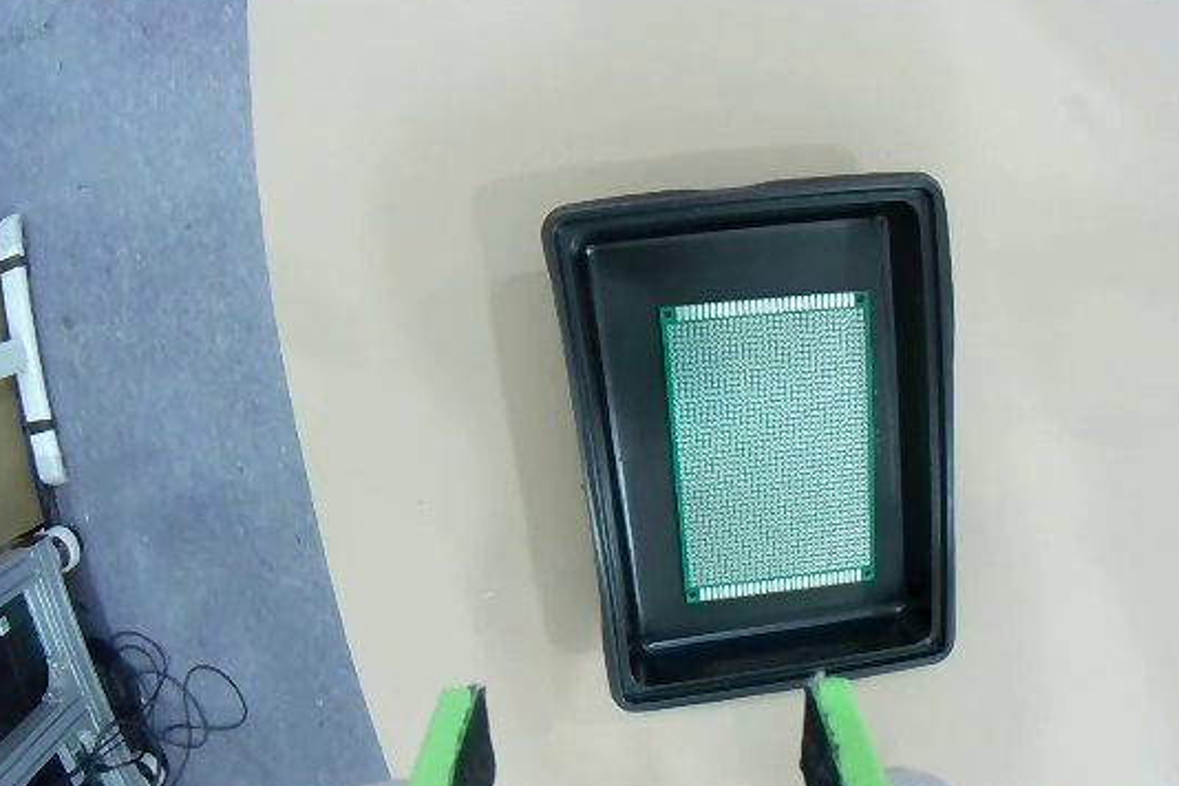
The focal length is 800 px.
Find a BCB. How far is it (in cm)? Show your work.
Pixel: (773, 449)
Edge pixels: (764, 299), (787, 590)
Apparent size = sqrt((787 - 764)^2 + (590 - 299)^2) = 292 px
Actual size ≈ 11.7 cm
Depth = focal length * actual size / apparent size = 800 * 11.7 / 292 = 32.1 cm
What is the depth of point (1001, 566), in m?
0.327
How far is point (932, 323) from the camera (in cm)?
26.4
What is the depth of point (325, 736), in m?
1.323
